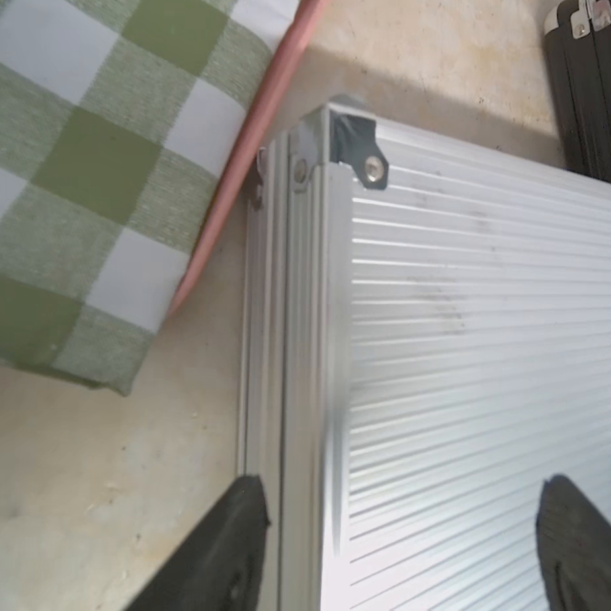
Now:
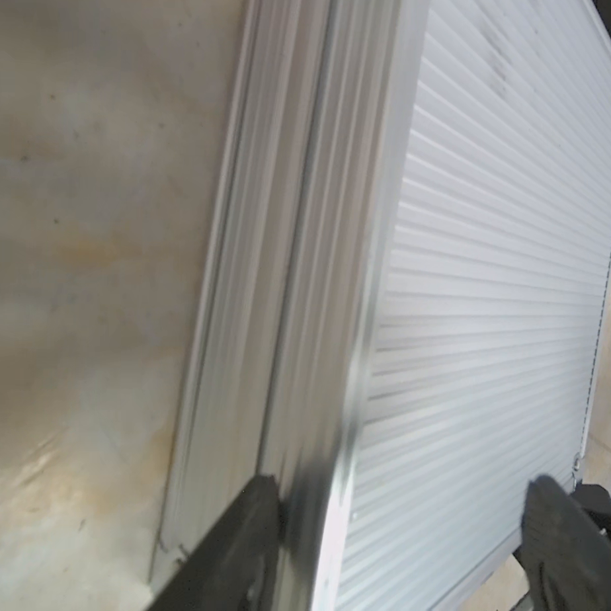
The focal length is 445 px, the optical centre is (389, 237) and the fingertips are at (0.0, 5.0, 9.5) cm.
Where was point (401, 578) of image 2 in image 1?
out of view
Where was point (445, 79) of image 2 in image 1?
[383, 363]
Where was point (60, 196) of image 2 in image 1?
[138, 516]
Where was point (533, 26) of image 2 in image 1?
[488, 247]
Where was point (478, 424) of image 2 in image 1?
out of view
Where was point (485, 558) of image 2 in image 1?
out of view
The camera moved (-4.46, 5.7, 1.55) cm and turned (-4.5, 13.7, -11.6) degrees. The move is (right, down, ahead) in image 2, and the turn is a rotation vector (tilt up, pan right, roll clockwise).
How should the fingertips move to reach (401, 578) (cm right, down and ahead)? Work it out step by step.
In image 1: out of view, so can't triangulate
Depth ≈ 11.9 cm
Right of the camera ≈ 0.3 cm
Down from the camera ≈ 8.5 cm
Offset = (right, down, depth) − fingertips = (0.3, 8.5, 11.9) − (0.0, 5.0, 9.5) = (0.3, 3.5, 2.4) cm
Would closing now pinch that exact spot? no
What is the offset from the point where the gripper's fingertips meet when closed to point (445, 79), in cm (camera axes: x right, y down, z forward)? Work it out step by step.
In image 1: (383, 363)
Lens distortion: small
Corrected for the turn = (383, 363) rotated by (4.5, -13.7, 11.6) degrees = (253, 315)
Disparity in y = 315 − 79 = 236 px
Pixels from centre = 315 − 237 = 78 px
Depth = (focal length × move down − pixels from centre × move ahead) / disparity = (445 × 5.7 − 78 × 1.55) / 236 = (2536.5 − 120.9) / 236 = 2415.6 / 236 = 10.2 cm
Right of the camera ≈ 1.3 cm
Down from the camera ≈ -3.4 cm
Offset = (right, down, depth) − fingertips = (1.3, -3.4, 10.2) − (0.0, 5.0, 9.5) = (1.3, -8.4, 0.7) cm
Would closing now pinch that exact spot? no
